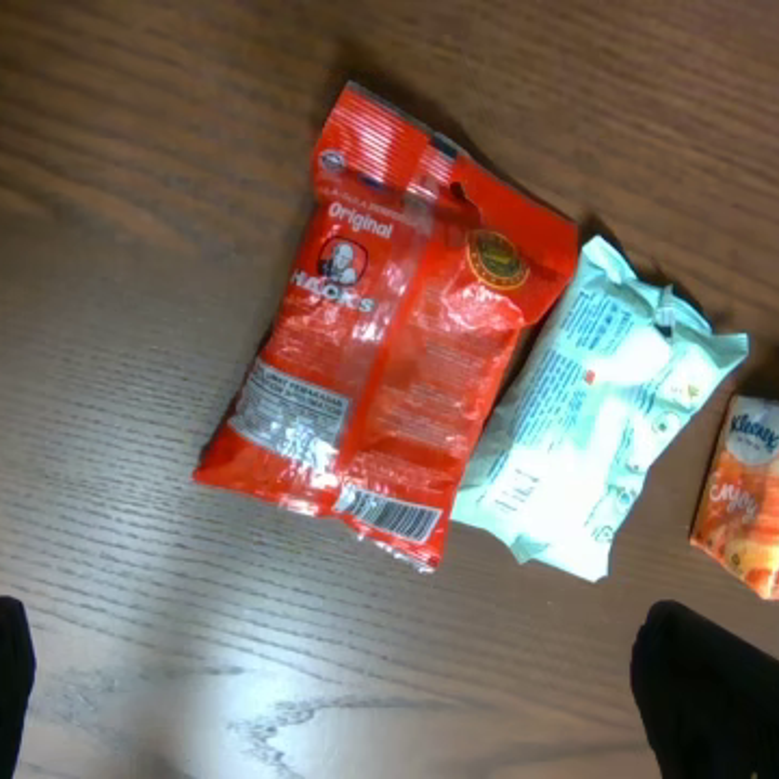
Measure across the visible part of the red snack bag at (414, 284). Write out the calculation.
True size ≈ 15.0 cm
Opposite edges: (326, 514), (465, 155)
Apparent size = √((465 − 326)² + (514 − 155)²) = 385 px
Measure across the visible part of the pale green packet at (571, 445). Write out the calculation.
True size ≈ 12.6 cm
Opposite edges: (509, 544), (670, 292)
Apparent size = √((670 − 509)² + (544 − 292)²) = 299 px
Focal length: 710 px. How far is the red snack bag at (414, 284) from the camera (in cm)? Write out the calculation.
Distance = focal length × true size ÷ apparent size = 710 × 15.0 ÷ 385 = 27.7 cm
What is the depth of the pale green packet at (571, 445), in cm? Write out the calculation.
Distance = focal length × true size ÷ apparent size = 710 × 12.6 ÷ 299 = 29.9 cm
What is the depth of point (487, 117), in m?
0.28
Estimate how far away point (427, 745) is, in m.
0.35
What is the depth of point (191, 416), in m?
0.30
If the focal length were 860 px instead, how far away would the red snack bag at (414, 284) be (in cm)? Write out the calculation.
Distance = focal length × true size ÷ apparent size = 860 × 15.0 ÷ 385 = 33.5 cm
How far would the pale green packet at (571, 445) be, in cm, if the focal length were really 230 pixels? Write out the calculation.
Distance = focal length × true size ÷ apparent size = 230 × 12.6 ÷ 299 = 9.7 cm
